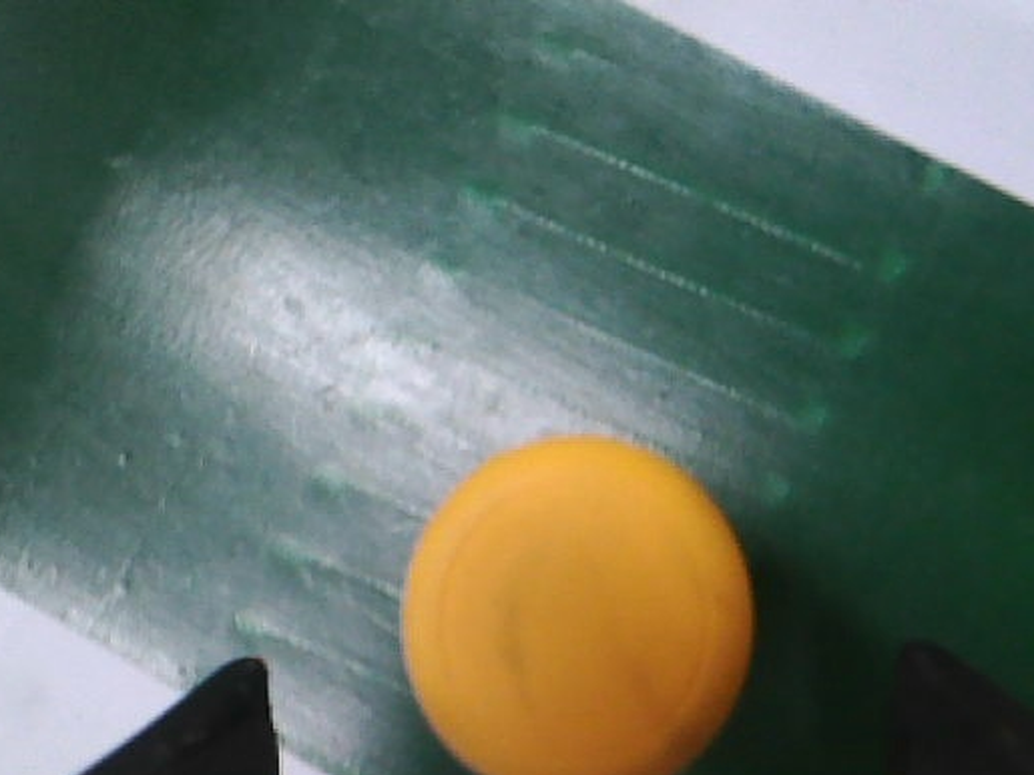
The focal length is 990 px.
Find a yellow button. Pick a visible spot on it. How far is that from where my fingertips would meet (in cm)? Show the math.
Where the fingertips would meet: at (603, 729), depth ≈ 11.7 cm
Yellow button: at (577, 613), depth ≈ 11.4 cm
Forward = object depth - fingertip depth = 11.4 - 11.7 = -0.3 cm
Right of the fingertips ≈ -0.3 cm
Down from the fingertips ≈ -1.4 cm
Straight-line distance = √(forward² + right² + down²) = √((-0.3)² + (-0.3)² + (-1.4)²) = 1.5 cm
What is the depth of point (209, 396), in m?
0.185
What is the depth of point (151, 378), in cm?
18.6
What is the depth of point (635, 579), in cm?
11.4
